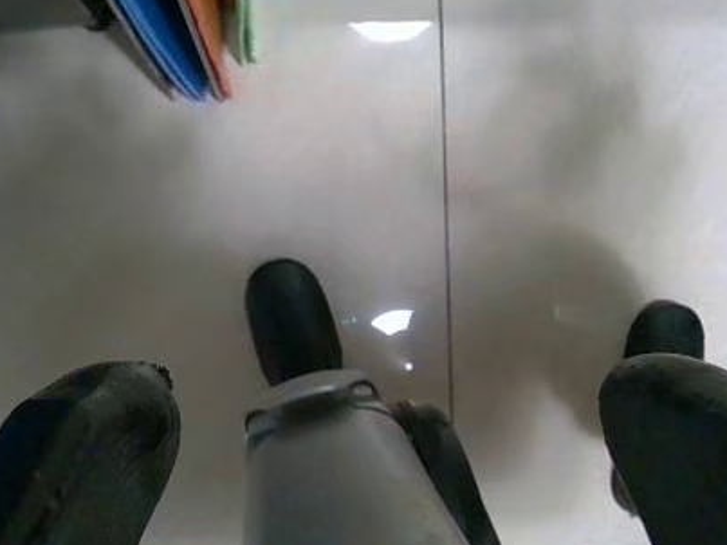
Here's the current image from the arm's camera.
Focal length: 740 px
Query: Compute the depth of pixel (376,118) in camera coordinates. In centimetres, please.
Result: 63.3 cm
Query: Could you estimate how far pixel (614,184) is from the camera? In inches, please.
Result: 26.0 in
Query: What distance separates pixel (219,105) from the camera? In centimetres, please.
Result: 61.5 cm
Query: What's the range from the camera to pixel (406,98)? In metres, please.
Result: 0.635 m
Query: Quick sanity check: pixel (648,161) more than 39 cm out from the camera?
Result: Yes
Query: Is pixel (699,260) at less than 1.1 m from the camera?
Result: Yes
